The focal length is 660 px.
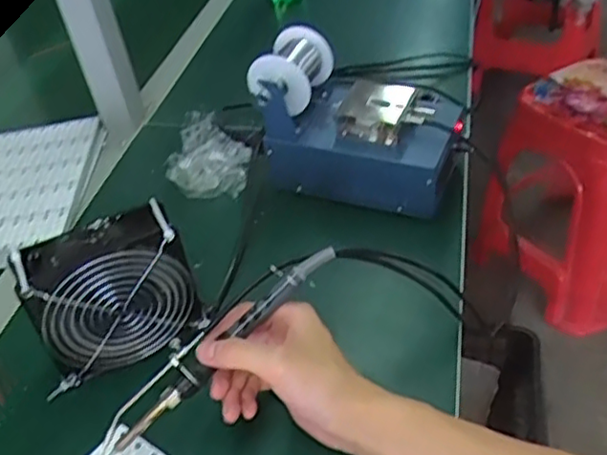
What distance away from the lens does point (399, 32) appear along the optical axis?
1.259 m

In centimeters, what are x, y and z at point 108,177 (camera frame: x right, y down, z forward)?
(-22.0, -5.7, 76.0)

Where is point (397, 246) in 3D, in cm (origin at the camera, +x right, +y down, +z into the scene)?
(9.3, 1.9, 65.9)

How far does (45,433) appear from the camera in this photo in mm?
514

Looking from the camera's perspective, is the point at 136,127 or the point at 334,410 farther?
the point at 136,127

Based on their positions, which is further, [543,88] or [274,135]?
[543,88]

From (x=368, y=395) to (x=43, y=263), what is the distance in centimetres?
25.3

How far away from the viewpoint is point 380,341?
558 mm

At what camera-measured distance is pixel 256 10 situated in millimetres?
1099

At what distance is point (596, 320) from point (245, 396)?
1.224 m

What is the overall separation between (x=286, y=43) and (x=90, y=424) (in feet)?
1.363

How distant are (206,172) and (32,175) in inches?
8.29

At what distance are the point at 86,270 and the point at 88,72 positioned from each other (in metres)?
0.380

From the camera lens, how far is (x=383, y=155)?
0.630m

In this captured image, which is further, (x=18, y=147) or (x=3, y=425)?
(x=18, y=147)

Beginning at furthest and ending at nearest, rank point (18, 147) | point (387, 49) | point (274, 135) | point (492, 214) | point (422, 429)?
point (387, 49) > point (492, 214) > point (18, 147) > point (274, 135) > point (422, 429)

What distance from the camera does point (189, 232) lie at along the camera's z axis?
2.222 ft

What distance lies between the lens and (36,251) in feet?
1.647

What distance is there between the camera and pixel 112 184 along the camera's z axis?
75.1cm

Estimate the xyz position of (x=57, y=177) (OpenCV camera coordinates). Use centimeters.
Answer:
(-27.3, -5.6, 75.2)

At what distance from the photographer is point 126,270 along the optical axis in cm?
50.4

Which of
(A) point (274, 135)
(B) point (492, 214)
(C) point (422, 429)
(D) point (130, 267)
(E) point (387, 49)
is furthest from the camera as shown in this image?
(E) point (387, 49)

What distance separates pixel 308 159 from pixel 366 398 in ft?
0.943
